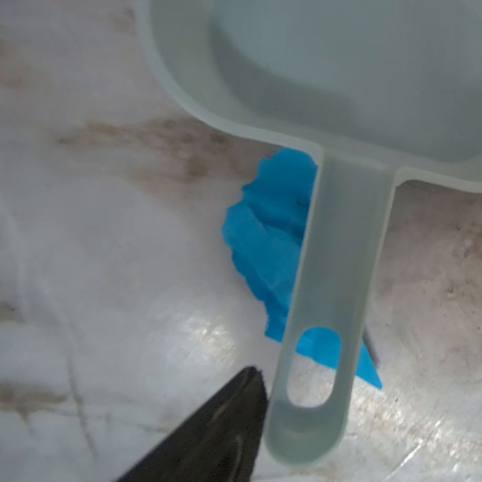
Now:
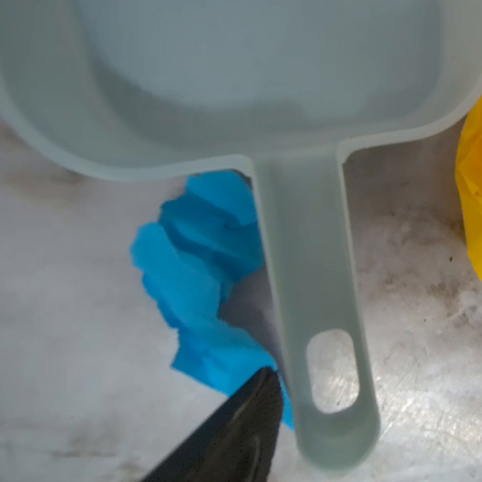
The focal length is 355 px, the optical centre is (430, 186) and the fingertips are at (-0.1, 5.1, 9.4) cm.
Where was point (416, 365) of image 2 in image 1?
[468, 369]
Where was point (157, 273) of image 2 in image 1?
[246, 248]
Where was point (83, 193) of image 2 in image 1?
[193, 191]
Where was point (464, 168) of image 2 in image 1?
out of view
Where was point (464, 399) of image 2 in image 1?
out of view
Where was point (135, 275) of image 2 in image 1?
[226, 253]
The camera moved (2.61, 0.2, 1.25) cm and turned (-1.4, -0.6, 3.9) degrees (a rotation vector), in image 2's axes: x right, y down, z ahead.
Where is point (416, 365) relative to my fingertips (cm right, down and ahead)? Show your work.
Same point in image 1: (468, 369)
Lens distortion: small
Without the rotation = (468, 369) rotated by (1.4, 0.6, -3.9) degrees = (483, 355)
Parallax in x = 483 - 416 = 67 px
Pixels from centre = 483 - 430 = 53 px
Depth = (focal length × move right - pixels from centre × move ahead) / parallax = (355 × 2.61 - 53 × 1.25) / 67 = (926.55 - 66.25) / 67 = 860.3 / 67 = 12.8 cm
Right of the camera ≈ -0.5 cm
Down from the camera ≈ 6.0 cm
From the fingertips = (right, down, depth) - fingertips = (-0.5, 6.0, 12.8) - (-0.1, 5.1, 9.4) = (-0.4, 0.9, 3.4) cm
Between the fingers? no
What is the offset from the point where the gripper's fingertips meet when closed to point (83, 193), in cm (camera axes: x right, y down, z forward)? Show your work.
Same point in image 1: (193, 191)
Lens distortion: small
Without the rotation = (193, 191) rotated by (1.4, 0.6, -3.9) degrees = (199, 198)
Parallax in x = 199 - 83 = 116 px
Pixels from centre = 199 - 430 = -231 px
Depth = (focal length × move right - pixels from centre × move ahead) / parallax = (355 × 2.61 - (-231) × 1.25) / 116 = (926.55 - (-288.75)) / 116 = 1215.3 / 116 = 10.5 cm
Right of the camera = (x - centre x) × depth / focal length = (83 - 430) × 10.5 / 355 = -10.3 cm
Down from the camera = (y - centre y) × depth / focal length = (193 - 186) × 10.5 / 355 = 0.2 cm
From the fingertips = (right, down, depth) - fingertips = (-10.3, 0.2, 10.5) - (-0.1, 5.1, 9.4) = (-10.2, -4.9, 1.1) cm
Between the fingers? no
